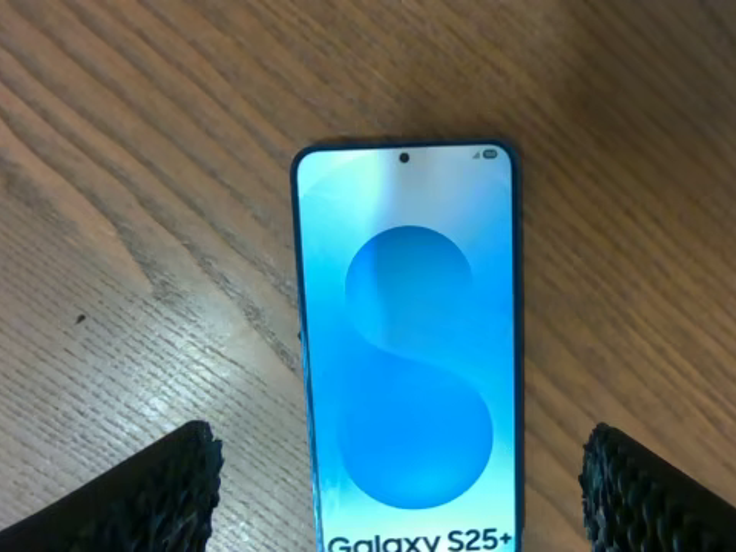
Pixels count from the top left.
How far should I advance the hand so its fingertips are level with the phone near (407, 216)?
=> 8.8 cm.
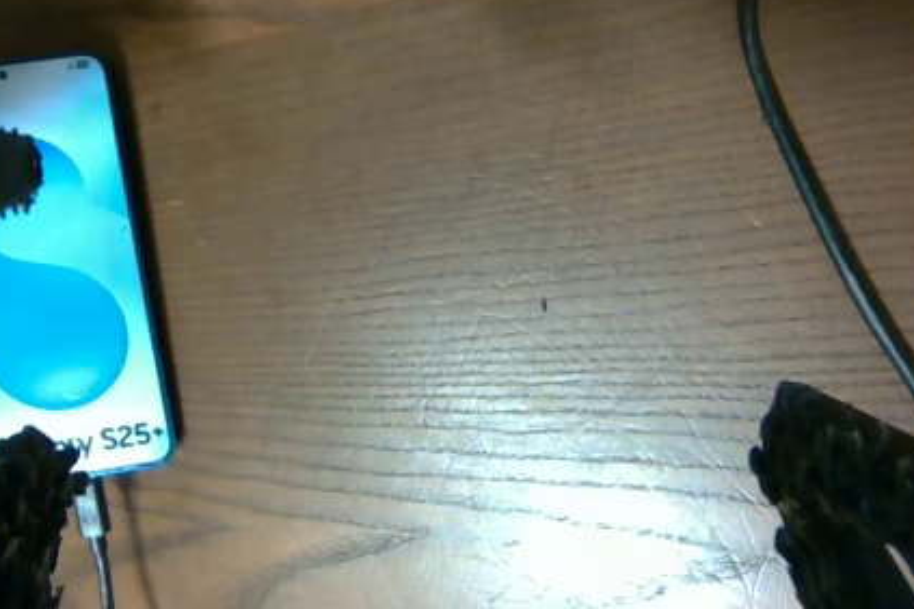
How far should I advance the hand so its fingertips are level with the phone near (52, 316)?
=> 15.0 cm.
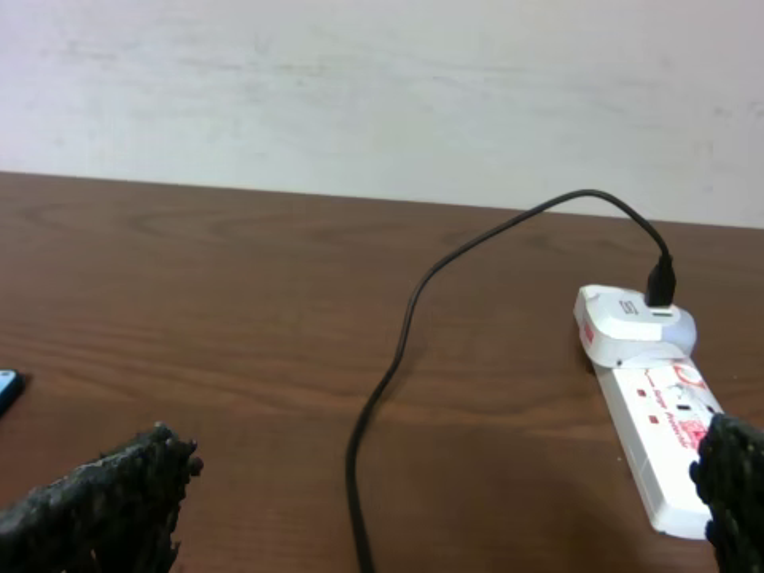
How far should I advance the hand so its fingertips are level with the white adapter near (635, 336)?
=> 21.0 cm.
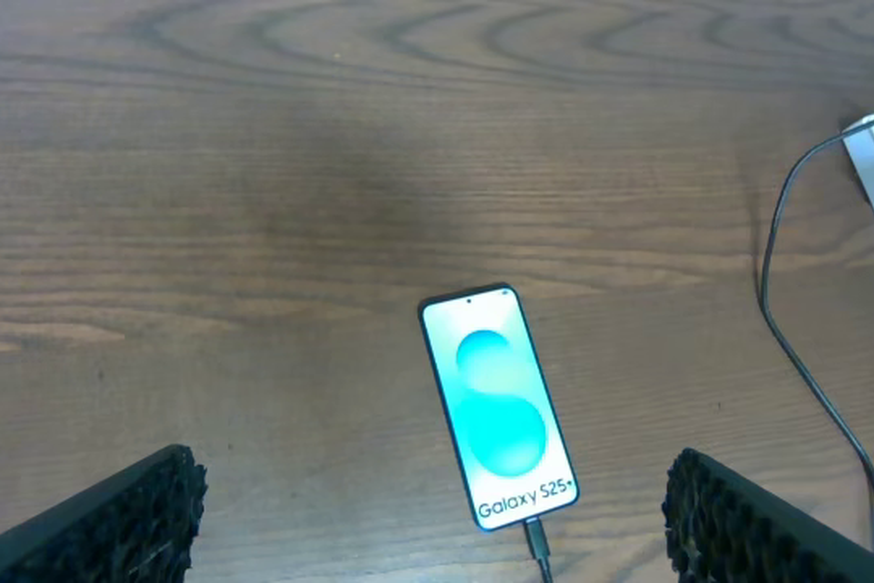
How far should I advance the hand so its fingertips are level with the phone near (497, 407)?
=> 22.2 cm.
